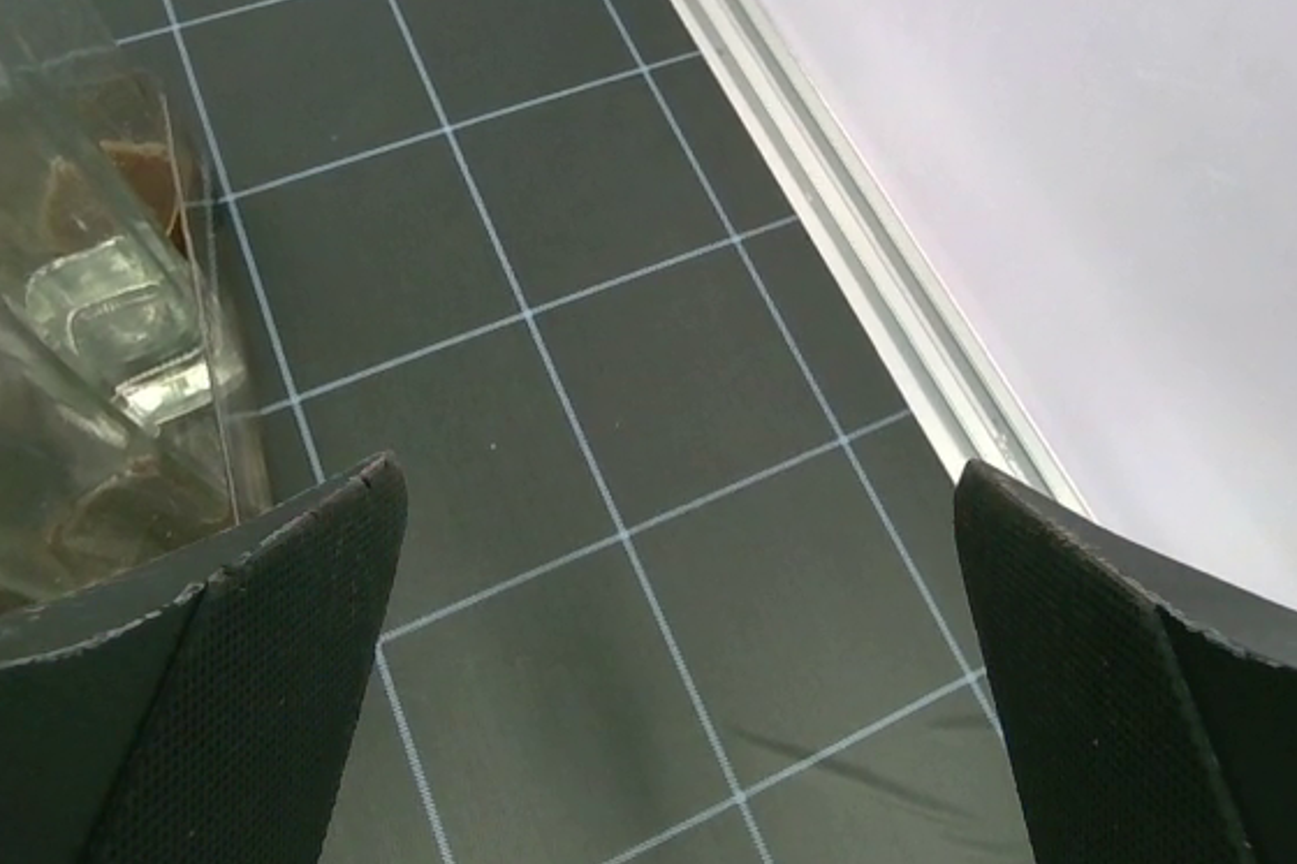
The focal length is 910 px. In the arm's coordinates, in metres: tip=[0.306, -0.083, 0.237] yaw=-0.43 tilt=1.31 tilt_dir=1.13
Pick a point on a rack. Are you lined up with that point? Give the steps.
Rack: at (112, 318)
Where the gripper would land if lowered vertically: (650, 666)
Error right in the image ≈ -0.210 m
Error up in the image ≈ 0.116 m
Image right, in the arm's axes = (cos(yaw), sin(yaw)) = (cos(-0.43), sin(-0.43)) = (0.909, -0.417)
Image up, in the arm's axes = (-sin(yaw), cos(yaw)) = (0.417, 0.909)
Move = error right * image right + error up * image up = -0.210 * (0.909, -0.417) + 0.116 * (0.417, 0.909) = (-0.143, 0.193) m
Goal = tip + move = (0.306, -0.083) + (-0.143, 0.193) = (0.163, 0.110) m
Length of the move = sqrt((-0.143)^2 + 0.193^2) = 0.240 m
Lined up (within 0.02 m)? 0.240 >= 0.02, so no
